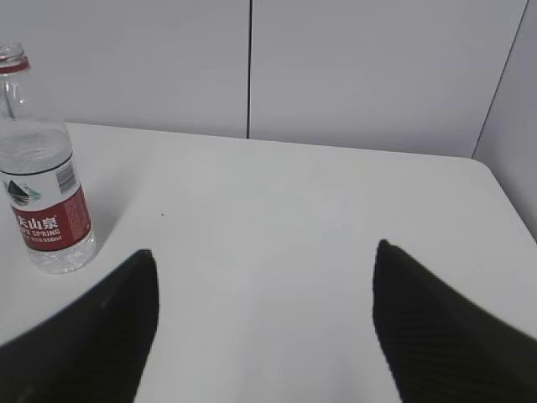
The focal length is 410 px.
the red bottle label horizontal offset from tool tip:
18.7 centimetres left
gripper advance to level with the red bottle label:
23.0 centimetres
